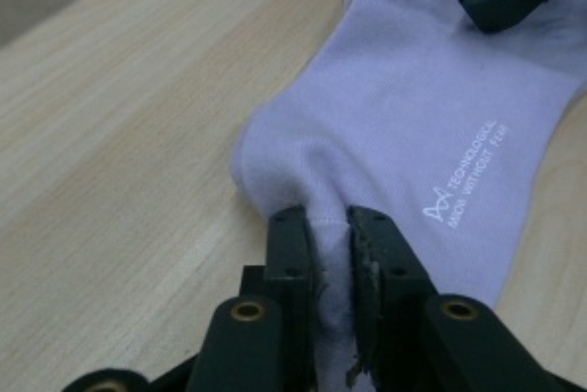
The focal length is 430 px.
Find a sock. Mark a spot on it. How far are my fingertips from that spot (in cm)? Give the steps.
Where the fingertips would meet: at (329, 240), depth: about 11.4 cm
Sock: at (404, 131), depth: about 12.7 cm
Ahead = object depth - fingertip depth = 12.7 - 11.4 = 1.3 cm
Right of the fingertips: about 2.3 cm
Down from the fingertips: about -3.1 cm
Total distance = sqrt(ahead^2 + right^2 + down^2) = sqrt(1.3^2 + 2.3^2 + (-3.1)^2) = 4.1 cm
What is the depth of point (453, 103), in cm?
13.7
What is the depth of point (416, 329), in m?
0.073
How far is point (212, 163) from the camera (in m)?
0.132
